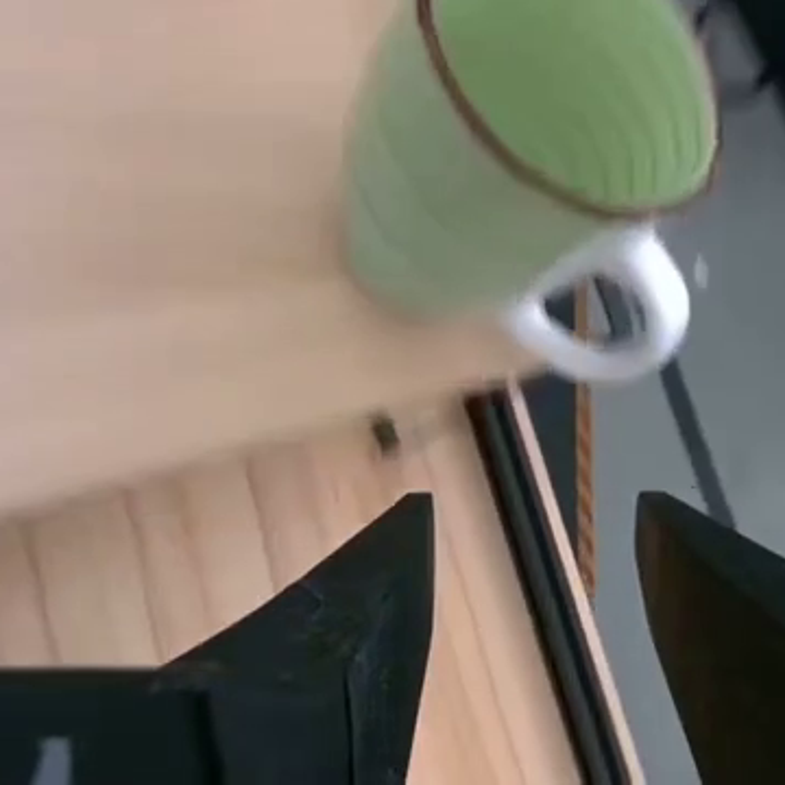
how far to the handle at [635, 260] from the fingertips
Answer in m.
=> About 0.086 metres from the handle at [635, 260].
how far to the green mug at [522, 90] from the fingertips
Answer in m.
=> About 0.133 metres from the green mug at [522, 90].
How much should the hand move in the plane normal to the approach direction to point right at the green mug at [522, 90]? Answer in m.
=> Move 0.001 metres right and 0.066 metres up.
